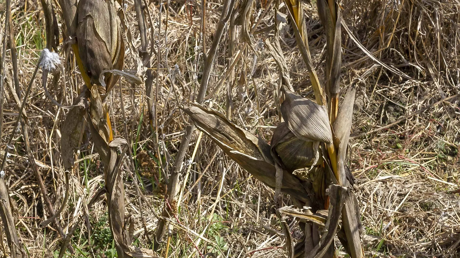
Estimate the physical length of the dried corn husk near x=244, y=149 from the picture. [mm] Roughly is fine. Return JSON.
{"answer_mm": 230}
